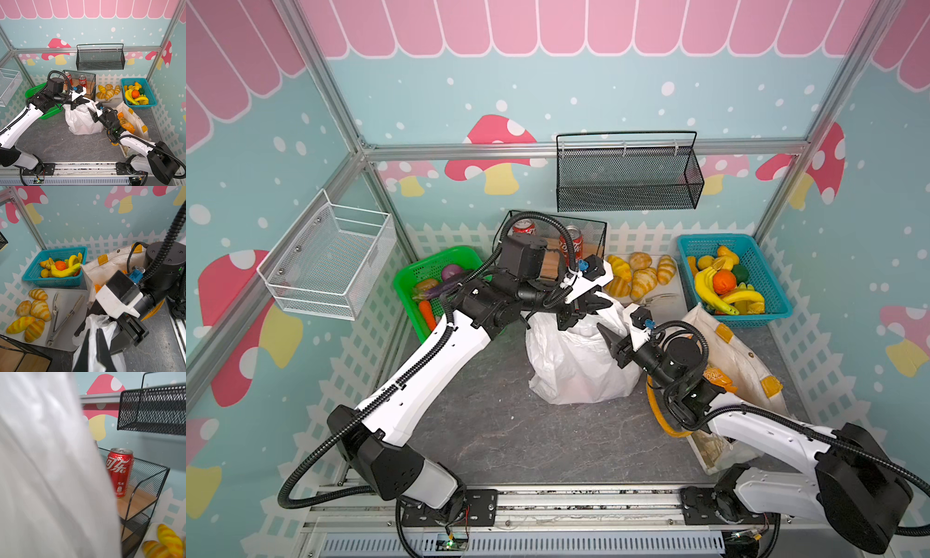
| the red cola can at pixel (120, 471) L-R distance from jaws | right by 11 cm |
| fingertips to the red cola can at pixel (120, 471) along approach axis | 22 cm |
